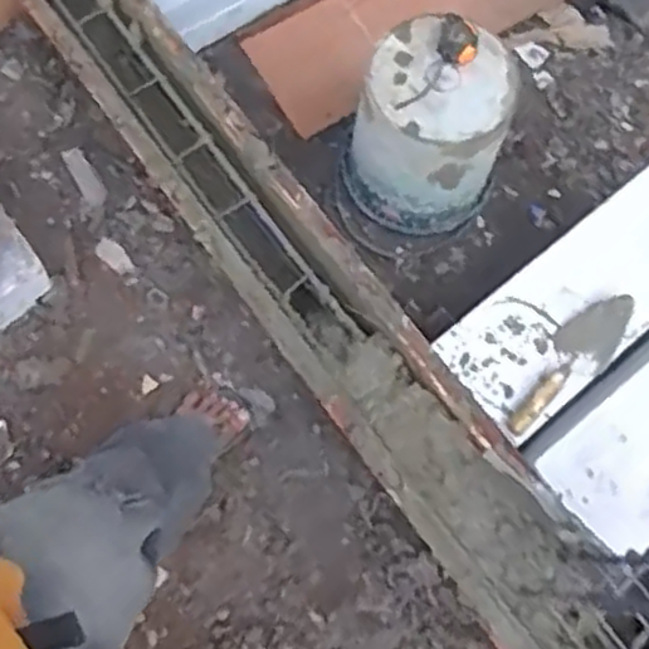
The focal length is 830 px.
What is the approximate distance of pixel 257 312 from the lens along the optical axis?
1324 mm

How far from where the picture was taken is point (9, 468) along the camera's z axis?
4.281 ft

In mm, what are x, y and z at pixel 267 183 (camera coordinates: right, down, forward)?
(-94, -233, 1323)

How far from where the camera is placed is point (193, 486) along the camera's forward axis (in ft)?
3.921

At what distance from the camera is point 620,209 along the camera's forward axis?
1359 mm

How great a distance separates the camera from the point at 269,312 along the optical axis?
4.354ft

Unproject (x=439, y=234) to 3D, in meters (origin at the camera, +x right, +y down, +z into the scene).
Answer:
(0.215, -0.178, 1.586)

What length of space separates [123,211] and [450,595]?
31.36 inches

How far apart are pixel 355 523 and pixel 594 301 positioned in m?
0.500

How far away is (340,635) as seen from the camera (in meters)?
1.319

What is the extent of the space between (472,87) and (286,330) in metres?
0.479

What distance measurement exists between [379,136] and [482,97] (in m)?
0.189

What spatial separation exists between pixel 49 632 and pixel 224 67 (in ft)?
4.336

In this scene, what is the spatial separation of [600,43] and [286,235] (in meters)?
0.868

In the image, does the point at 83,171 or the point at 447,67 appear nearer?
the point at 447,67

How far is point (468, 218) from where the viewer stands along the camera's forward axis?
1.578 m

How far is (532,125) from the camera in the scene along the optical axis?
1659mm

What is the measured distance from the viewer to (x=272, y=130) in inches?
65.81

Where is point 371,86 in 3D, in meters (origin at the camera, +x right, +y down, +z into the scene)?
(0.076, -0.387, 1.305)
